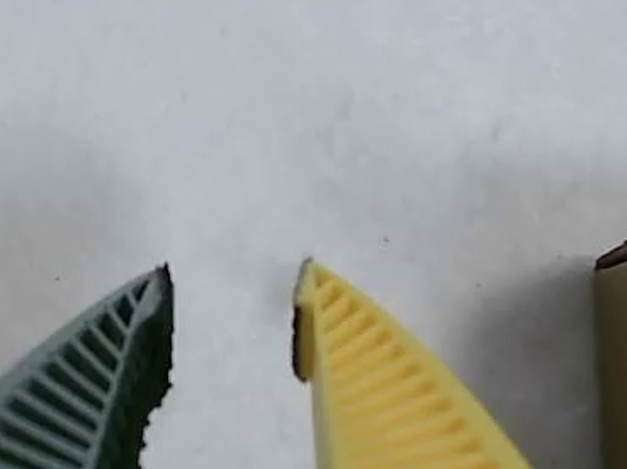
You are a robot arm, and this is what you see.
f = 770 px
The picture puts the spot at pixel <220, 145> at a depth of 198 millimeters.
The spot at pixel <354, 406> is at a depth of 108 millimeters.
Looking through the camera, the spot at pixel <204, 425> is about 184 millimeters away.
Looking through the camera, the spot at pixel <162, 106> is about 198 millimeters away.
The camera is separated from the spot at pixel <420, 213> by 204 millimeters.
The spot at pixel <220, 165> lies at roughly 197 millimeters from the camera.
